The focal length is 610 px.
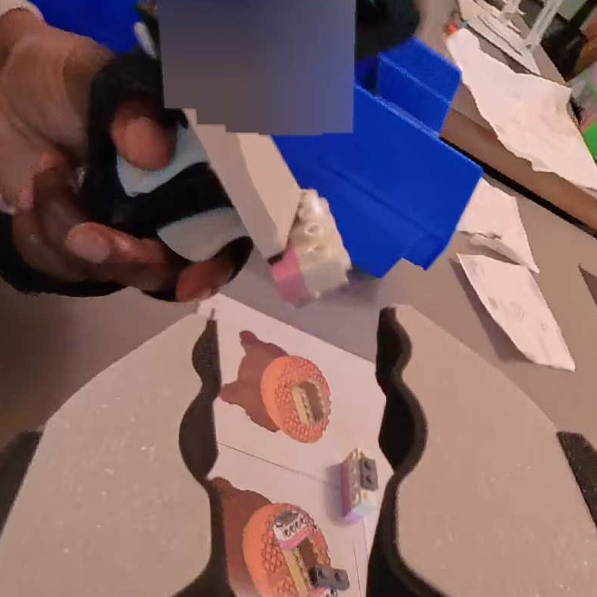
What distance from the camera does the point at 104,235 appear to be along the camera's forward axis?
0.191m

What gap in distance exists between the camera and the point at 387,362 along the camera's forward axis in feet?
0.385

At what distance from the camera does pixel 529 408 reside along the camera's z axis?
9.5cm

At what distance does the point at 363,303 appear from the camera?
0.414 m
